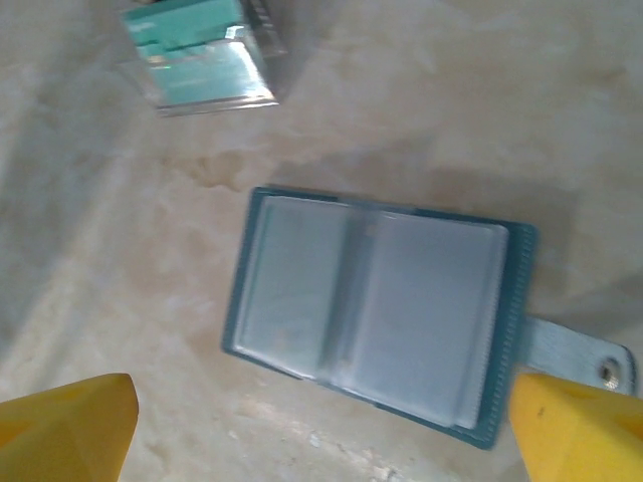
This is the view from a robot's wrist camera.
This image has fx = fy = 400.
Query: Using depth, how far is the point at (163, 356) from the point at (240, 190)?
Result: Roughly 12.5 cm in a straight line.
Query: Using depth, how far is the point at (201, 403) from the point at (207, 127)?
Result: Roughly 18.4 cm in a straight line.
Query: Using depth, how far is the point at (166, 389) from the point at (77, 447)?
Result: Roughly 20.6 cm in a straight line.
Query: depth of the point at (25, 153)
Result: Looks like 36.4 cm.
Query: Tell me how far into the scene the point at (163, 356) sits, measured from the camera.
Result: The point at (163, 356) sits about 26.7 cm away.
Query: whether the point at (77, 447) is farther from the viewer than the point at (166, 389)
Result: nope
